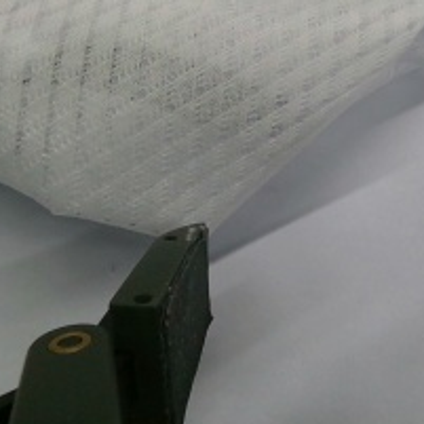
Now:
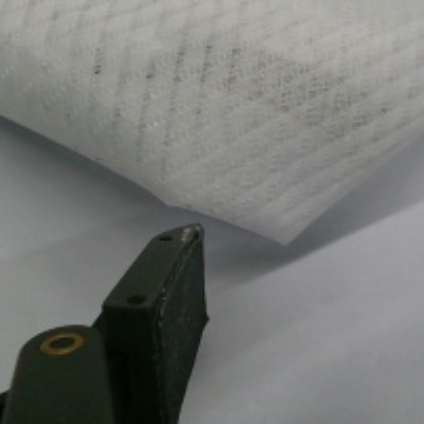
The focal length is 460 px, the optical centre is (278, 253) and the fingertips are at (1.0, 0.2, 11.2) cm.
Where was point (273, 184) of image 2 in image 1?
[167, 186]
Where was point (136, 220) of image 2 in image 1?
[37, 233]
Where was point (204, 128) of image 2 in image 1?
[86, 132]
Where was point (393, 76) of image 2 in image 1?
[285, 68]
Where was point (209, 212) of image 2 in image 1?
[102, 218]
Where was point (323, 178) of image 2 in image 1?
[223, 177]
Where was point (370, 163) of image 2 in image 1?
[272, 158]
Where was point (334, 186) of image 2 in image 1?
[236, 185]
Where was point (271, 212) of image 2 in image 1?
[169, 214]
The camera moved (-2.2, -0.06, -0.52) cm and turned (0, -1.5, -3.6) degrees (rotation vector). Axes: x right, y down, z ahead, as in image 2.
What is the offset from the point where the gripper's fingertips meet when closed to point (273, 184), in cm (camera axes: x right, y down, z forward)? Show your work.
Same point in image 1: (167, 186)
Lens distortion: small
Corrected for the turn = (167, 186) rotated by (0, 1.5, 3.6) degrees = (184, 180)
Parallax in x = 184 - 273 = -89 px
Pixels from centre = 184 - 278 = -94 px
Depth = (focal length * move right - pixels from centre * move ahead) / parallax = (460 * (-2.2) - (-94) * (-0.52)) / (-89) = (-1012 - 48.88) / (-89) = -1060.88 / (-89) = 11.9 cm
Right of the camera = (x - centre x) * depth / focal length = (273 - 278) * 11.9 / 460 = -0.1 cm
Down from the camera = (y - centre y) * depth / focal length = (184 - 253) * 11.9 / 460 = -1.8 cm
Offset = (right, down, depth) - fingertips = (-0.1, -1.8, 11.9) - (1.0, 0.2, 11.2) = (-1.1, -2.0, 0.7) cm
Is that point where the fingertips would close? maybe
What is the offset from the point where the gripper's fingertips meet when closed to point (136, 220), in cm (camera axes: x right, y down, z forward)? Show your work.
Same point in image 1: (37, 233)
Lens distortion: small
Corrected for the turn = (37, 233) rotated by (0, 1.5, 3.6) degrees = (54, 219)
Parallax in x = 54 - 136 = -82 px
Pixels from centre = 54 - 278 = -224 px
Depth = (focal length * move right - pixels from centre * move ahead) / parallax = (460 * (-2.2) - (-224) * (-0.52)) / (-82) = (-1012 - 116.48) / (-82) = -1128.48 / (-82) = 13.8 cm
Right of the camera = (x - centre x) * depth / focal length = (136 - 278) * 13.8 / 460 = -4.3 cm
Down from the camera = (y - centre y) * depth / focal length = (220 - 253) * 13.8 / 460 = -1.0 cm
Offset = (right, down, depth) - fingertips = (-4.3, -1.0, 13.8) - (1.0, 0.2, 11.2) = (-5.3, -1.2, 2.6) cm
Is that point where the fingertips would close? no
